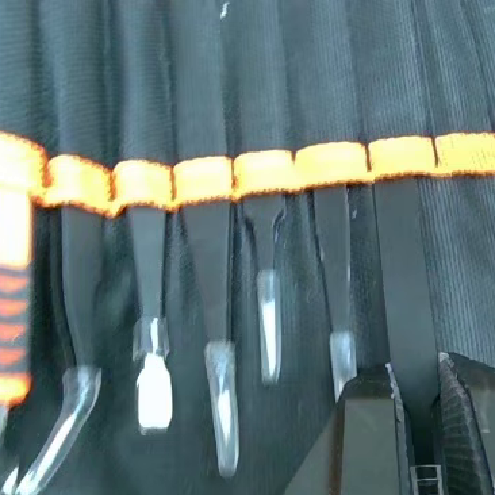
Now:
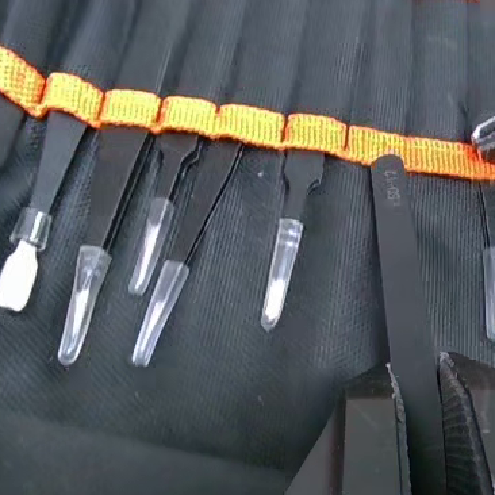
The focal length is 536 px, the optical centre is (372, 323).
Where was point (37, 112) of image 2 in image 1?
[114, 212]
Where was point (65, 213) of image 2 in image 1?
[173, 305]
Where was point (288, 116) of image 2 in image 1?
[368, 145]
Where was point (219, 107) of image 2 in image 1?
[294, 154]
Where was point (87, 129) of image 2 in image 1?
[167, 214]
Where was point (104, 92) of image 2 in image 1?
[171, 168]
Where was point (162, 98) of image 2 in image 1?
[232, 159]
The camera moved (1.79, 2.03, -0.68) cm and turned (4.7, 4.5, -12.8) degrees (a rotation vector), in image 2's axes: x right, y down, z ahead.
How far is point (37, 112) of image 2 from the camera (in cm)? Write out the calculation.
Match in image 1: (114, 212)
Lens distortion: too large to triangulate
Depth by eye ≈ 12.1 cm
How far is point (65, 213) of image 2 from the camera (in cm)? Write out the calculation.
Match in image 1: (173, 305)
Lens distortion: small
With the camera's turn undone = (173, 305) rotated by (-4.7, -4.5, 12.8) degrees = (129, 299)
Parallax in y = 299 − 213 = 86 px
Pixels from centre = 299 − 323 = -24 px
Depth = (focal length × move down − pixels from centre × move ahead) ÷ parallax = (536 × 2.03 − (-24) × (-0.68)) ÷ 86 = (1088.08 − 16.32) ÷ 86 = 1071.76 ÷ 86 = 12.5 cm
